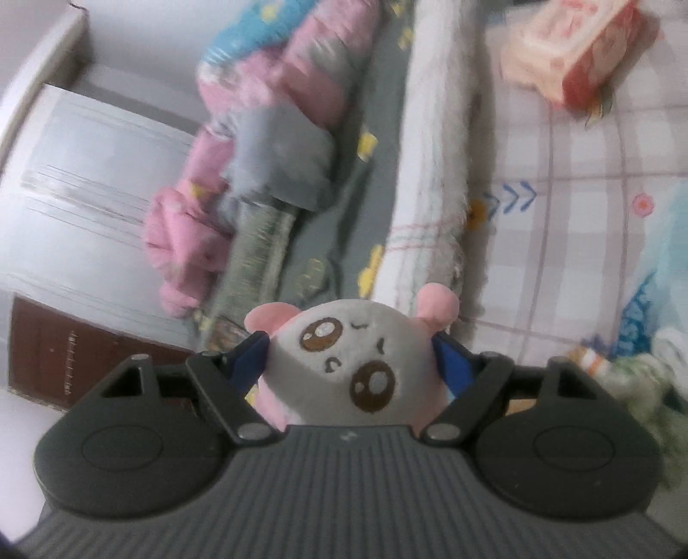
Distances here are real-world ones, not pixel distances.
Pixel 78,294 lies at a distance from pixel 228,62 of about 233.4 centimeters.
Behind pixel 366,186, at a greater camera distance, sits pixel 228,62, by 60.2 centimeters.
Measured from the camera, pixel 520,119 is 28.3 centimeters away.
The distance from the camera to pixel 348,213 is 45.9 centimeters.
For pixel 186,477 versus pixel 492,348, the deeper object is pixel 492,348.
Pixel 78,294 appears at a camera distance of 201.0 centimeters.
